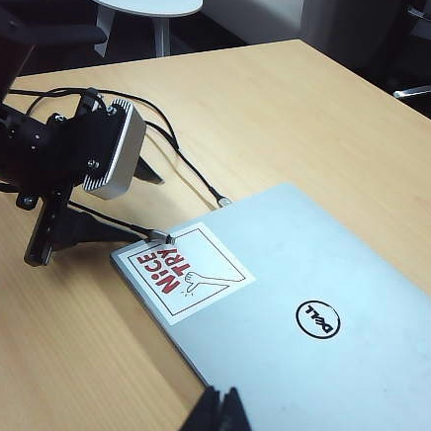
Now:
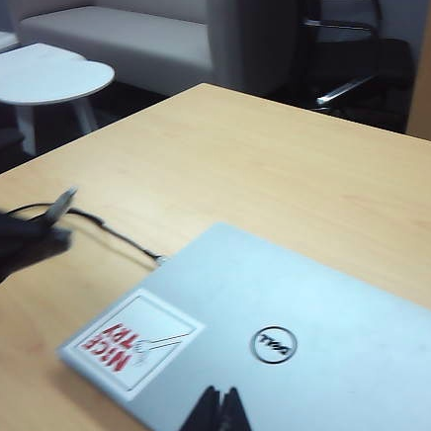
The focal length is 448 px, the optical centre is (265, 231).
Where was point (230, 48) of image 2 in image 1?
[324, 14]
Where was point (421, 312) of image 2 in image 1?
out of view
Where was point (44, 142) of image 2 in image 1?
[115, 51]
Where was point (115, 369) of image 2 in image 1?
[162, 290]
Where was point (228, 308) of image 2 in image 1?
[281, 270]
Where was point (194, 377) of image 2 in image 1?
[235, 323]
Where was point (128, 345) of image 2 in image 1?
[178, 272]
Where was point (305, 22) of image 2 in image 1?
[409, 9]
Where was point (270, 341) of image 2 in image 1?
[315, 314]
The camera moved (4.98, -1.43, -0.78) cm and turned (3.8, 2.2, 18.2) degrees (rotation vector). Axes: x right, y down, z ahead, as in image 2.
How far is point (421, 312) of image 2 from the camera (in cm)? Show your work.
Same point in image 1: out of view, so can't triangulate
Depth: about 42.4 cm
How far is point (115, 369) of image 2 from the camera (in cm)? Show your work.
Same point in image 1: (162, 290)
Lens distortion: small
Corrected for the turn = (162, 290) rotated by (-3.8, -2.2, -18.2) degrees = (171, 353)
Parallax in x = 171 - 115 = 56 px
Pixels from centre = 171 - 265 = -94 px
Depth = (focal length * move right - pixels from centre * move ahead) / parallax = (448 * 4.98 - (-94) * (-0.78)) / 56 = (2231.04 - 73.32) / 56 = 2157.72 / 56 = 38.5 cm
